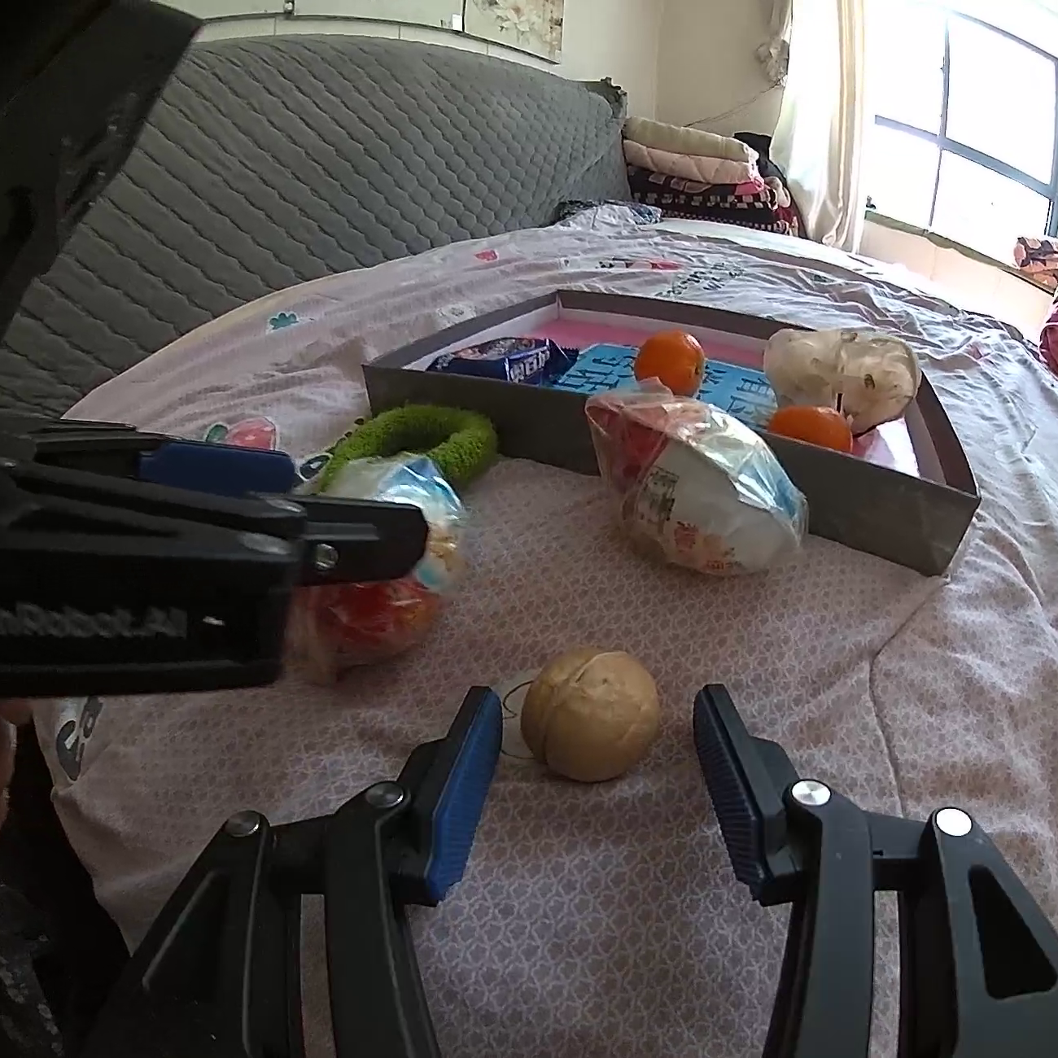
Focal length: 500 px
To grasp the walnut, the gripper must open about 0.031 metres.
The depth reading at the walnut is 0.107 metres.
